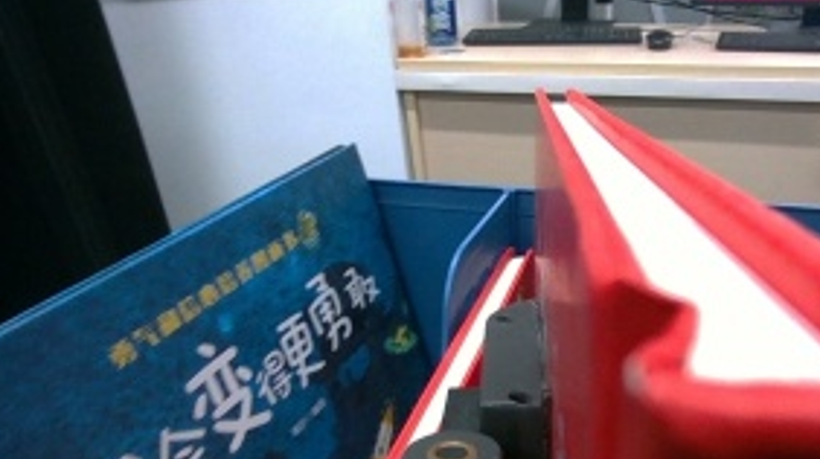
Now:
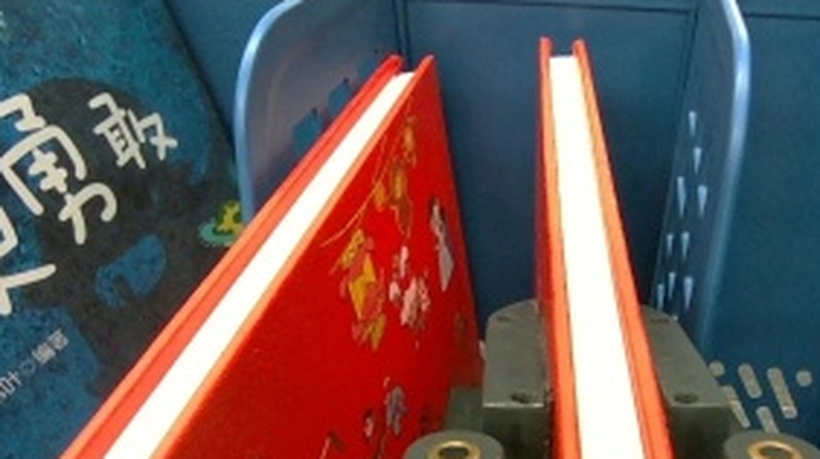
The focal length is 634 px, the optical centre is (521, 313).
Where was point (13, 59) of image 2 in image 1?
[320, 256]
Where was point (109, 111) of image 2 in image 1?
[352, 277]
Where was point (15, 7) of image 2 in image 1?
[323, 230]
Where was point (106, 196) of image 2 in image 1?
[346, 324]
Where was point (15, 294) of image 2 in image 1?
[309, 377]
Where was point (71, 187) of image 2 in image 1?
[334, 319]
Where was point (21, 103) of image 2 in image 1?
[320, 277]
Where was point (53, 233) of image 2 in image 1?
[325, 345]
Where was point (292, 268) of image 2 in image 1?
[472, 369]
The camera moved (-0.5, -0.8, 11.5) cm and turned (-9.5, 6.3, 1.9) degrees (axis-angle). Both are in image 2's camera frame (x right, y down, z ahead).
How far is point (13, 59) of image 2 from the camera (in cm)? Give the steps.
Same point in image 1: (320, 256)
Lens distortion: small
Corrected for the turn = (320, 256) rotated by (9.5, -6.3, -1.9) degrees = (229, 151)
Shift in x = 229 - 13 = 216 px
Pixels from centre = 229 - 521 = -292 px
Depth = (focal length × move right - pixels from centre × move ahead) / shift = (634 × (-0.5) - (-292) × 11.5) / 216 = (-317 - (-3358)) / 216 = 3041 / 216 = 14.1 cm
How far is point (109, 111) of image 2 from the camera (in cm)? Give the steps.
Same point in image 1: (352, 277)
Lens distortion: small
Corrected for the turn = (352, 277) rotated by (9.5, -6.3, -1.9) degrees = (267, 173)
Shift in x = 267 - 109 = 158 px
Pixels from centre = 267 - 521 = -254 px
Depth = (focal length × move right - pixels from centre × move ahead) / shift = (634 × (-0.5) - (-254) × 11.5) / 158 = (-317 - (-2921)) / 158 = 2604 / 158 = 16.5 cm
